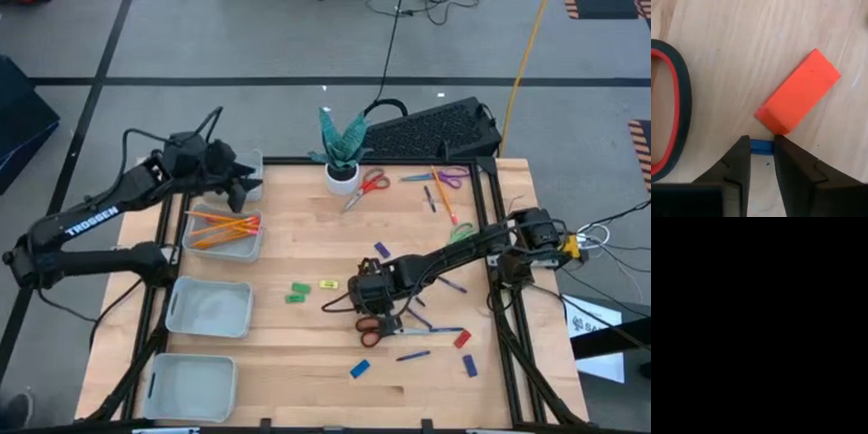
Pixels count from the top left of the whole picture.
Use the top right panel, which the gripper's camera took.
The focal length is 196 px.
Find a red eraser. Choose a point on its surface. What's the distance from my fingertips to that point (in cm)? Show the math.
Where the fingertips would meet: pixel (761, 143), depth ≈ 10.9 cm
Red eraser: pixel (798, 90), depth ≈ 9.7 cm
Ahead = object depth − fingertip depth = 9.7 − 10.9 = -1.2 cm
Right of the fingertips ≈ 1.8 cm
Down from the fingertips ≈ -2.8 cm
Total distance = √(ahead² + right² + down²) = √((-1.2)² + 1.8² + (-2.8)²) = 3.5 cm
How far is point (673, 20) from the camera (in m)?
0.094
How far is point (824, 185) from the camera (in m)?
0.055
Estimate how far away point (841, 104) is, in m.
0.103
